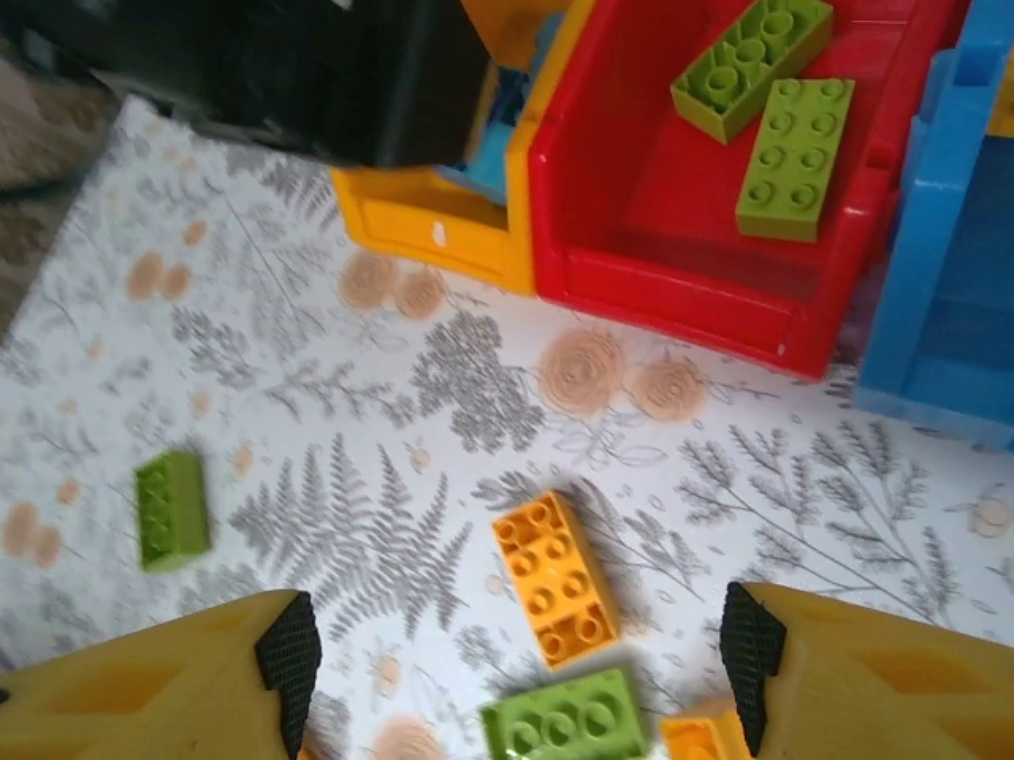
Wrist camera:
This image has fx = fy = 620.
the red bin seen at (x=666, y=303) camera distance (centimeters) = 23.6
lens-to-green brick seen at (x=563, y=721) distance (centimeters) = 24.1
the orange brick seen at (x=555, y=578) depth from viewpoint (centimeters) = 24.7
the blue bin seen at (x=951, y=317) z-depth (centimeters) = 22.5
